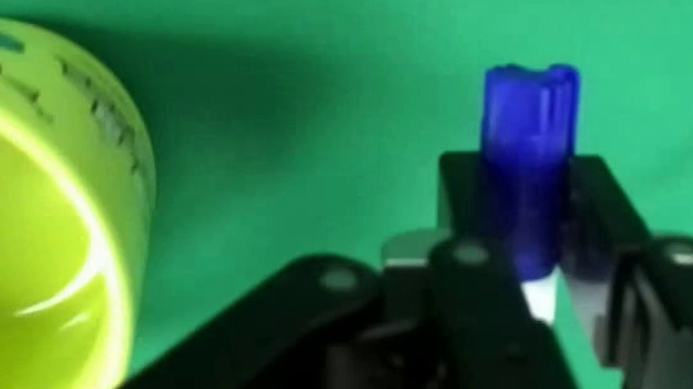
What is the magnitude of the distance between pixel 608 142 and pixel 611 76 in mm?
19

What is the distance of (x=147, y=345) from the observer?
262 mm

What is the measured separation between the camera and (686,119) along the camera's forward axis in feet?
0.881

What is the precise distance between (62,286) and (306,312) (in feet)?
0.476

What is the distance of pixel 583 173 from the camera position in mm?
157

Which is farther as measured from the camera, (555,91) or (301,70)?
(301,70)

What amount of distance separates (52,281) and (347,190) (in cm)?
8.0

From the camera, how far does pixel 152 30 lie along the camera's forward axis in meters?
0.237

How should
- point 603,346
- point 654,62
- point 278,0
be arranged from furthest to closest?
point 654,62, point 278,0, point 603,346

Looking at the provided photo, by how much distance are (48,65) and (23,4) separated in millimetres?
60

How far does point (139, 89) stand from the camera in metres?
0.241

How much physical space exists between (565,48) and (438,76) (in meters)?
0.037

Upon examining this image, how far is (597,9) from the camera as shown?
0.836ft

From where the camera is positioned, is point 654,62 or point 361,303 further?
point 654,62

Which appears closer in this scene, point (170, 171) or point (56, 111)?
point (56, 111)

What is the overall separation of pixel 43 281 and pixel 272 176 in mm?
64

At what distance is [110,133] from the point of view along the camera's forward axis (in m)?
0.179

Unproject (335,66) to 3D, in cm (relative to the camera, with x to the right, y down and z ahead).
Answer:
(-0.3, -3.5, 24.7)

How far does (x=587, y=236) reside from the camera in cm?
14.8

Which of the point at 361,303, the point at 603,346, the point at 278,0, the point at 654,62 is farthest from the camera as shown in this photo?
the point at 654,62

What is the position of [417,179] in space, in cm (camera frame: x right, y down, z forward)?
(2.0, -0.4, 26.0)

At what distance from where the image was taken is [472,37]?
25.1cm

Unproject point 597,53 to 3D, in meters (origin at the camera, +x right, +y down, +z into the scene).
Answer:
(0.071, -0.040, 0.258)
